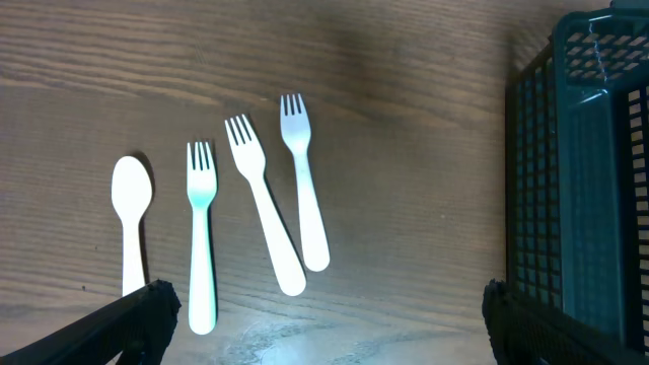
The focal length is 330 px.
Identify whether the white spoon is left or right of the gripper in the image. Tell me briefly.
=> Hmm, left.
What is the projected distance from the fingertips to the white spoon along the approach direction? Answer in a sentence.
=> It's 18.3cm.
